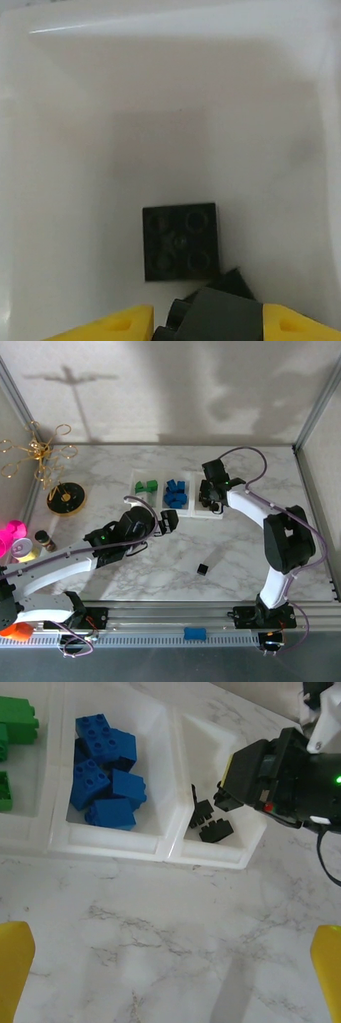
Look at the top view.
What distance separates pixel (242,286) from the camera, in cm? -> 14.5 centimetres
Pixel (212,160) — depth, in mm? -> 185 millimetres
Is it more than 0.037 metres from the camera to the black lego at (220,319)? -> yep
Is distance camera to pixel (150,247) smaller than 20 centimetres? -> yep
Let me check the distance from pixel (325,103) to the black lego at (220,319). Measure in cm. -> 13.1 centimetres
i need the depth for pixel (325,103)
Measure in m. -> 0.179 metres
